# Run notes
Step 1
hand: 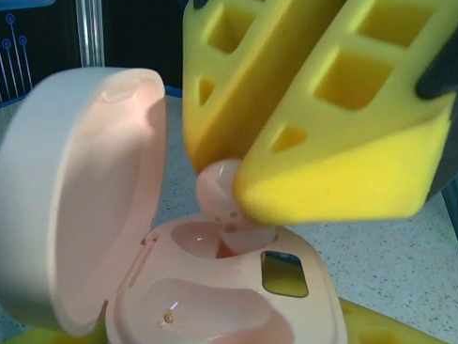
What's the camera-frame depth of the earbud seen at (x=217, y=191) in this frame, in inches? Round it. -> Around 3 inches.
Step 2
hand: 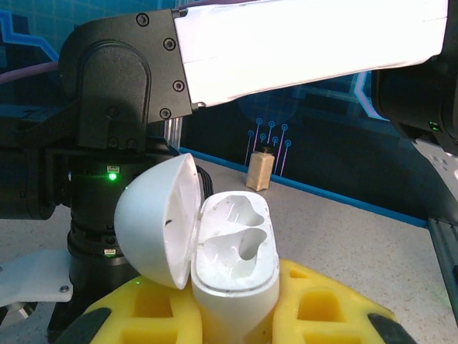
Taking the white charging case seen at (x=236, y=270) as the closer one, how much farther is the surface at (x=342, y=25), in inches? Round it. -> It's 5 inches farther away.
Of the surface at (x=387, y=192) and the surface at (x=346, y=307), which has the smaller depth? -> Looks like the surface at (x=346, y=307).
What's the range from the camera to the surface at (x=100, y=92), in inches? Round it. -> About 6 inches.
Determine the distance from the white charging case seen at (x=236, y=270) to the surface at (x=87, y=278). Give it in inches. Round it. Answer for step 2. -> It comes to 7 inches.
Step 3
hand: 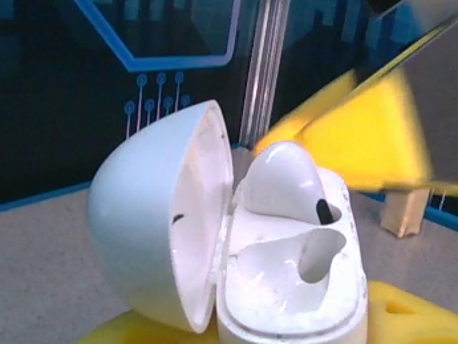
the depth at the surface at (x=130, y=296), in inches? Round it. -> Roughly 3 inches.
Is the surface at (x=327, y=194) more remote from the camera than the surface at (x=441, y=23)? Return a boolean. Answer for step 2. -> true
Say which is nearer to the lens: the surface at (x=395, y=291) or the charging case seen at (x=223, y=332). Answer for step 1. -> The nearer one is the charging case seen at (x=223, y=332).
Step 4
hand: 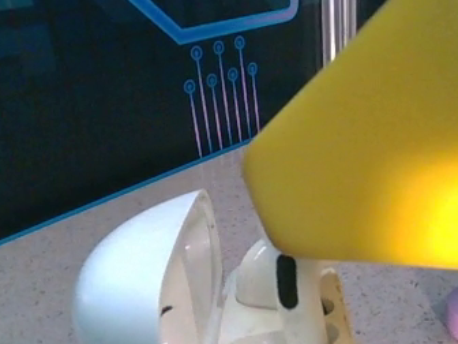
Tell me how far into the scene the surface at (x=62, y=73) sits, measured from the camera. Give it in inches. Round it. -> Maybe 23 inches.
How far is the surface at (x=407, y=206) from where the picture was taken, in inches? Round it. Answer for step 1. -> Roughly 3 inches.
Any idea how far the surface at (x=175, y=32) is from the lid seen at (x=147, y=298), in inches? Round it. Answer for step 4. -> 25 inches or so.
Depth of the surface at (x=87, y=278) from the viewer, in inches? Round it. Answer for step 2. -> Looks like 8 inches.
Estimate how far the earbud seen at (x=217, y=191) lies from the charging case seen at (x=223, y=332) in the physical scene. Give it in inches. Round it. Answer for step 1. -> 1 inch or so.
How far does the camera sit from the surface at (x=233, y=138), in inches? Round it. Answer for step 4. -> It's 30 inches away.
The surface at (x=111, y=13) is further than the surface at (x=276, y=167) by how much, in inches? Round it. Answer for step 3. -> The gap is 23 inches.
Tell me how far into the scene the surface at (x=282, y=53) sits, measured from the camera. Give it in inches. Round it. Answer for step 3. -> 36 inches from the camera.
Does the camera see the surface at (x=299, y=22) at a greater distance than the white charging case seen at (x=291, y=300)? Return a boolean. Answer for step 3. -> true
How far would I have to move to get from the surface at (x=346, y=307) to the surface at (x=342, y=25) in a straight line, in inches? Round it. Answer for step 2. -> Close to 7 inches.
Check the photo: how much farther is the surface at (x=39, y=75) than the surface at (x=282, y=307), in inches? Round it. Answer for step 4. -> Roughly 20 inches.
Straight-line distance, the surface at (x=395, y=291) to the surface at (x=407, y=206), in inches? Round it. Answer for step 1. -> Roughly 13 inches.
